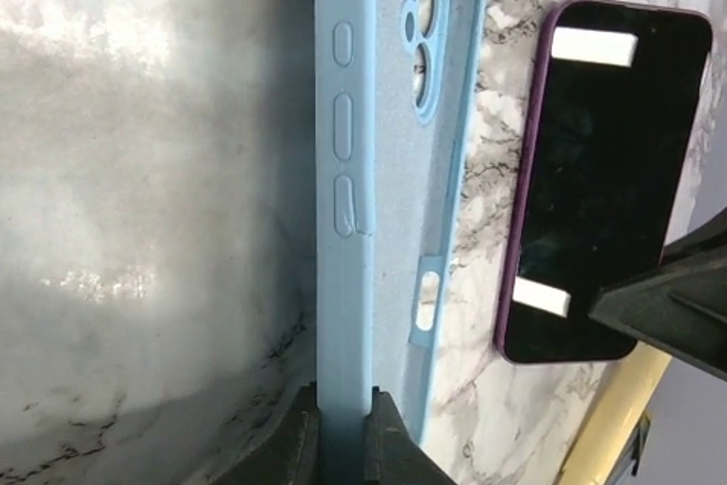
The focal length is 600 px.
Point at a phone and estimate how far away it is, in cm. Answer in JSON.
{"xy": [619, 66], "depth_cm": 22.6}
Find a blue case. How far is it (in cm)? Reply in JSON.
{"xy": [416, 232], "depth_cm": 17.4}
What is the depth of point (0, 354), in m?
0.095
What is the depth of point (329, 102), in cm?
10.9
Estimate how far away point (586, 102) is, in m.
0.230
